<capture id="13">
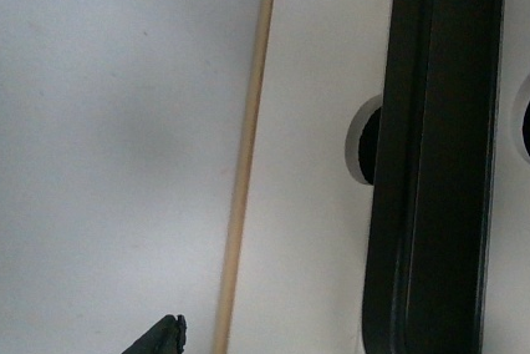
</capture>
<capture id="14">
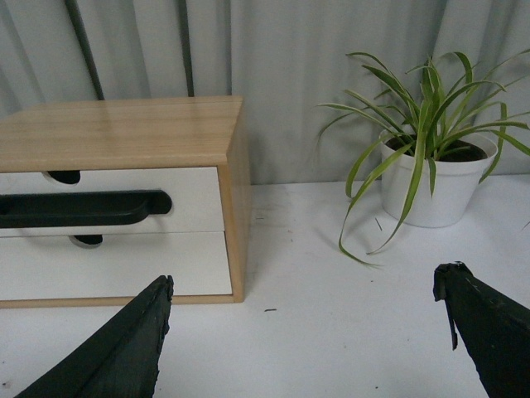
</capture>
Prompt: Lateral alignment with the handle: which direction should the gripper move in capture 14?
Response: left

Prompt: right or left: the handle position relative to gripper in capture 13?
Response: right

